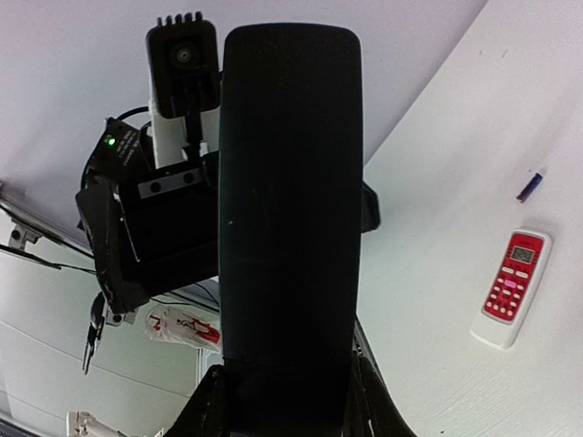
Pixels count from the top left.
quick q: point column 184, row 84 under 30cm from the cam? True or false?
True.
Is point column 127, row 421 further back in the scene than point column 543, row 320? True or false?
True.
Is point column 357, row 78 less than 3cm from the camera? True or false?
False.
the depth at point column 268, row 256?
7.6cm.
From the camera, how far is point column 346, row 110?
7.5cm.
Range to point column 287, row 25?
7.2cm.
